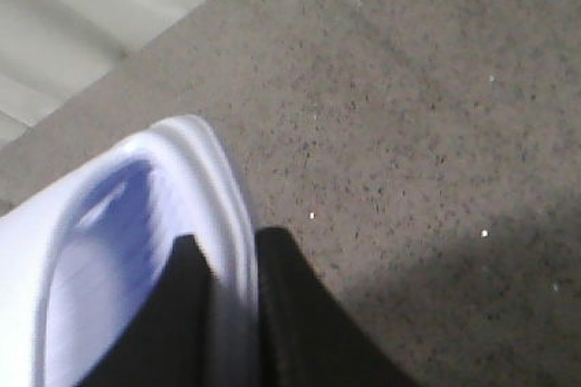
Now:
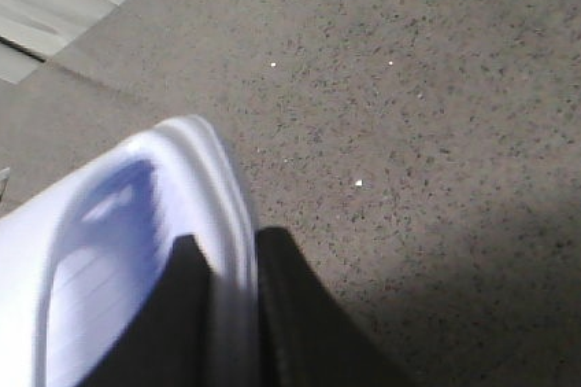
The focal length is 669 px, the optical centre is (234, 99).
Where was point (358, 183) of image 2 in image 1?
hidden
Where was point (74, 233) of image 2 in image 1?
moved
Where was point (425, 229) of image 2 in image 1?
hidden
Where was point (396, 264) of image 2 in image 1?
hidden
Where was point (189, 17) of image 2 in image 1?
[102, 139]
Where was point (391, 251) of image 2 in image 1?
hidden
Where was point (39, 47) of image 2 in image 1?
out of view
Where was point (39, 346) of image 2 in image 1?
moved
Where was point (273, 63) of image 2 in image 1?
hidden
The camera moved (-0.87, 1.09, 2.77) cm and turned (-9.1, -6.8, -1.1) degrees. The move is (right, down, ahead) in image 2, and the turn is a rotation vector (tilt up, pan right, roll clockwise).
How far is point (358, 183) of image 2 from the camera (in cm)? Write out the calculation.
In image 1: hidden, so can't triangulate
Depth: about 39.7 cm
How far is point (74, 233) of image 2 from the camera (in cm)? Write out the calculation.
In image 1: it moved, so can't triangulate
Depth: about 16.5 cm
